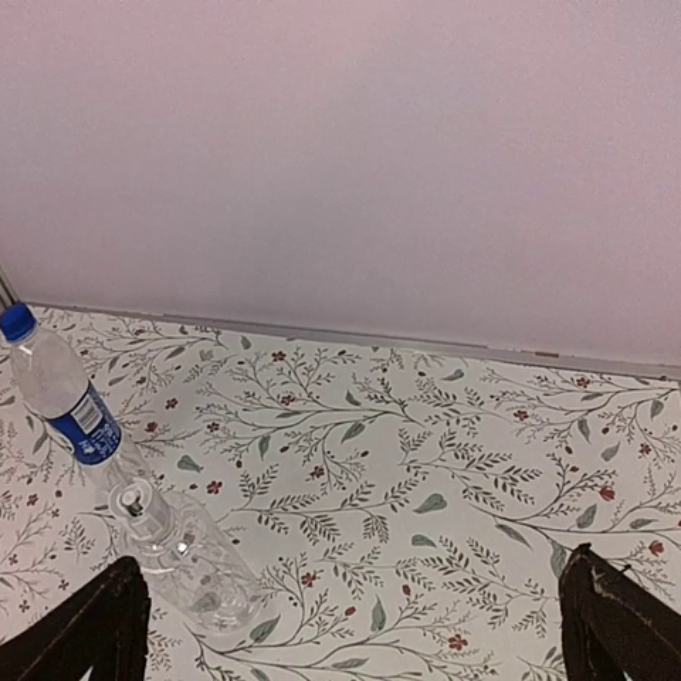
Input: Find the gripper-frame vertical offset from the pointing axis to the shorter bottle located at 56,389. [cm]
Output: Move 11 centimeters down.
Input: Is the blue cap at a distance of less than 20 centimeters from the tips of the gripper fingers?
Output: Nope.
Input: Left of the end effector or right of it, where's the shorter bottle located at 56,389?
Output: Left for the shorter bottle located at 56,389.
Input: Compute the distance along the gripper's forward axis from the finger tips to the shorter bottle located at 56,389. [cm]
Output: About 25 centimeters, forward only.
